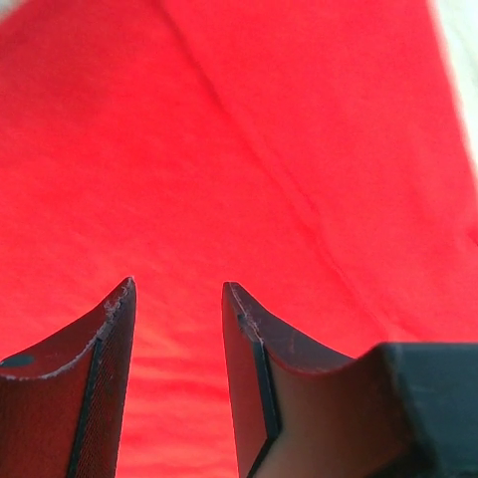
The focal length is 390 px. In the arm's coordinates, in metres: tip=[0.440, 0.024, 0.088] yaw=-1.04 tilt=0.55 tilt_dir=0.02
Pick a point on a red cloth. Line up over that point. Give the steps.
Red cloth: at (187, 146)
Spot straight below the gripper: (144, 225)
Error right in the picture: about 0.023 m
Error up in the picture: about 0.041 m
Picture right, in the arm's axes = (cos(yaw), sin(yaw)) = (cos(-1.04), sin(-1.04)) = (0.506, -0.862)
Picture up, in the arm's axes = (-sin(yaw), cos(yaw)) = (0.862, 0.506)
Move = error right * picture right + error up * picture up = 0.023 * (0.506, -0.862) + 0.041 * (0.862, 0.506) = (0.047, 0.001) m
Goal = tip + move = (0.440, 0.024) + (0.047, 0.001) = (0.487, 0.025) m
Distance to move = sqrt(0.047^2 + 0.001^2) = 0.047 m
Already lined up (within 0.02 m)? 0.047 >= 0.02, so no
